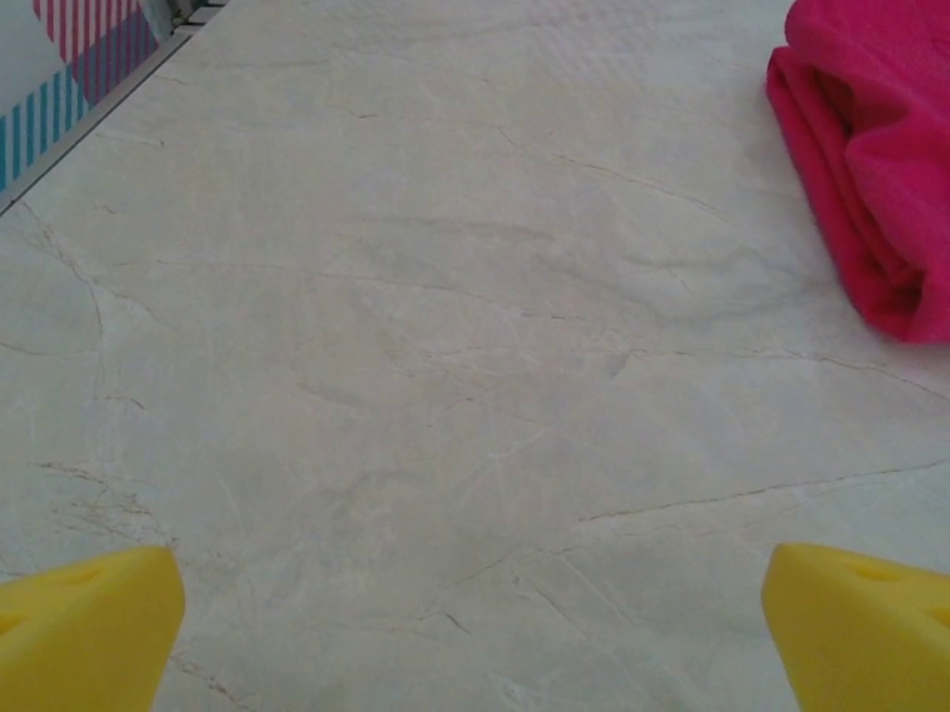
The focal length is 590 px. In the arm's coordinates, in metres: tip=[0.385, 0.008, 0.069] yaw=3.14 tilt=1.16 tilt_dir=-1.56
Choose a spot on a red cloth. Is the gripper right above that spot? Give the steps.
Red cloth: at (858, 80)
Where the gripper would land: (476, 657)
Gap right in the image: about 0.140 m
Gap up in the image: about 0.173 m
Image right, in the arm's axes = (cos(yaw), sin(yaw)) = (cos(3.14), sin(3.14)) = (-1.000, 0.002)
Image up, in the arm's axes = (-sin(yaw), cos(yaw)) = (-0.002, -1.000)
Move = gap right * image right + gap up * image up = 0.140 * (-1.000, 0.002) + 0.173 * (-0.002, -1.000) = (-0.140, -0.173) m
Goal = tip + move = (0.385, 0.008) + (-0.140, -0.173) = (0.245, -0.165) m
Distance to move = sqrt((-0.140)^2 + (-0.173)^2) = 0.223 m
Lined up (within 0.02 m)? 0.223 >= 0.02, so no
